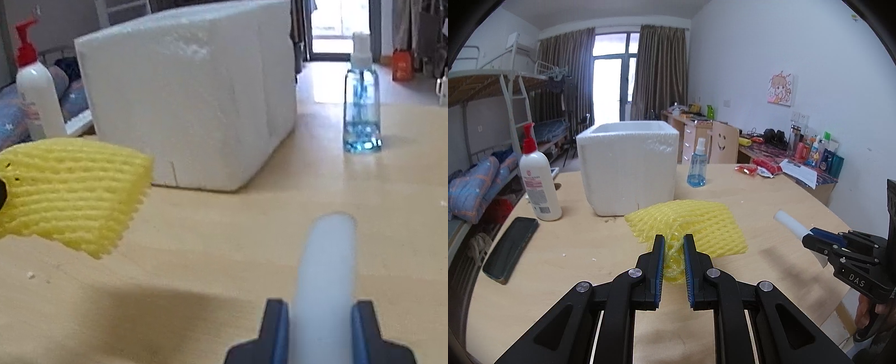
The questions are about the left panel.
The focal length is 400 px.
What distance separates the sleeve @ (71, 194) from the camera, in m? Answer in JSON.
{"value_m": 0.187}

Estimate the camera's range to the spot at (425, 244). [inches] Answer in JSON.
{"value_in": 10.3}

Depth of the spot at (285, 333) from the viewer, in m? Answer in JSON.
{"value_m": 0.099}

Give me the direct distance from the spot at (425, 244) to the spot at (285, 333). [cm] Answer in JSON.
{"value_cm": 20.8}

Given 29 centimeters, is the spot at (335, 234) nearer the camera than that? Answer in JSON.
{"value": true}

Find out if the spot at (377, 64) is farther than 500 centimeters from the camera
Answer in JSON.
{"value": false}

